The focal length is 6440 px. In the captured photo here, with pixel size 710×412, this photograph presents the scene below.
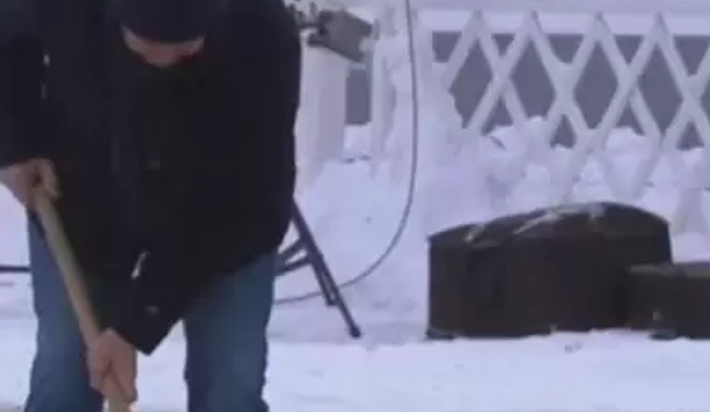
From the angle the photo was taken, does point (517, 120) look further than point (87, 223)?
Yes

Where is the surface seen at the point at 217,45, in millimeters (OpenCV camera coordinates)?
(-228, -268, 10707)

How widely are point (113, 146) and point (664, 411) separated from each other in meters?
10.2

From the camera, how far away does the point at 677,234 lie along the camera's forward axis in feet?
94.9

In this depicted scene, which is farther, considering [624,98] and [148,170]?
[624,98]

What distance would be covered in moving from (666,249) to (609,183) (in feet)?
8.68

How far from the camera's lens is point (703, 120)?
28797 mm

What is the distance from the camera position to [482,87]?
35037 mm

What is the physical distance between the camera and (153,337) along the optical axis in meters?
11.0

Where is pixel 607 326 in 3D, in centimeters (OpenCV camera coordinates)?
(103, 49, 2623)

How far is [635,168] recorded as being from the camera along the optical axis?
2959 cm

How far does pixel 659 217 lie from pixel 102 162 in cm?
1608

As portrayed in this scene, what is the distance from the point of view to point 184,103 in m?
10.9

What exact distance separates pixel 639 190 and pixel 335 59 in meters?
1.78

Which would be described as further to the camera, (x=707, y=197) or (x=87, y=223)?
(x=707, y=197)

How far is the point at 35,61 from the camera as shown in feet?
37.0

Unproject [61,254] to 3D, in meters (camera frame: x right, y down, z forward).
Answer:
(-0.52, 0.09, 11.33)

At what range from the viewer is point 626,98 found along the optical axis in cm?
2891

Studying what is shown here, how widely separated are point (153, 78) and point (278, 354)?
13.9 metres

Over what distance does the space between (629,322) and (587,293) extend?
0.24 m

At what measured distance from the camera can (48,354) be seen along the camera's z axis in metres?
11.4
